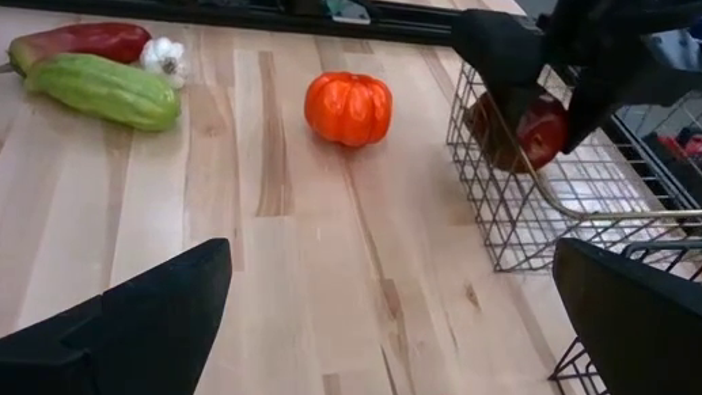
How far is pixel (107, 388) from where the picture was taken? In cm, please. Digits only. 6.4
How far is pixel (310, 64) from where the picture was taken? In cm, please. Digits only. 50.6
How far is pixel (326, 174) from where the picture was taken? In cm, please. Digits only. 40.1
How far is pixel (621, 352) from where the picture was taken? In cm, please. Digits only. 8.4
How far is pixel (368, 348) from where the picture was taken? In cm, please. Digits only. 30.4
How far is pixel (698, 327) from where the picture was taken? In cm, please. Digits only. 6.7
